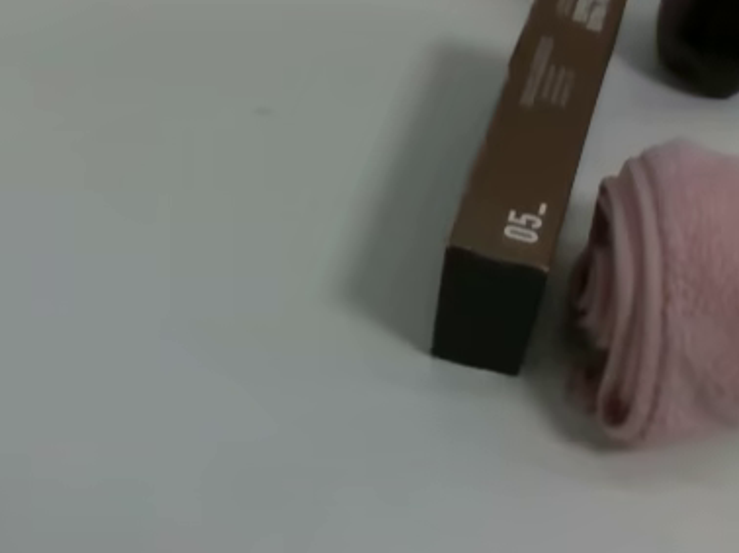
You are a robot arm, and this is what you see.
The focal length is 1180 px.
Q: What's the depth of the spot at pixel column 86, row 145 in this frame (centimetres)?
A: 48.3
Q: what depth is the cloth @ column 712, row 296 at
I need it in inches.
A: 14.3
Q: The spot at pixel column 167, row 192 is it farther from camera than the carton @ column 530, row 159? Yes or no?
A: yes
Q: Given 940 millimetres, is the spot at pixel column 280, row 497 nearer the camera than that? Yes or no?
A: yes
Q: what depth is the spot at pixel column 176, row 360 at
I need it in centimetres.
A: 42.2
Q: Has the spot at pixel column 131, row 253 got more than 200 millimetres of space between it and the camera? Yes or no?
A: yes
